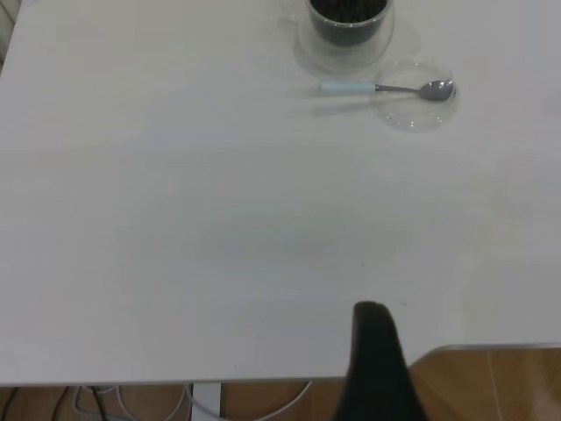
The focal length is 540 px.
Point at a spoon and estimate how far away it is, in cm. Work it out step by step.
Pixel: (439, 89)
Endpoints: (320, 90), (453, 90)
Apparent size = 453 − 320 = 133 px
Physical size ≈ 13.9 cm
Distance = focal length × physical size ÷ apparent size = 540 × 13.9 ÷ 133 = 56.4 cm
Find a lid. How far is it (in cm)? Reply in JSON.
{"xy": [404, 111], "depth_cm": 55.8}
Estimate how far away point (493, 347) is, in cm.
45.9
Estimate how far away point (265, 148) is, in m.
0.544
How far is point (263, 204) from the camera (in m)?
0.517
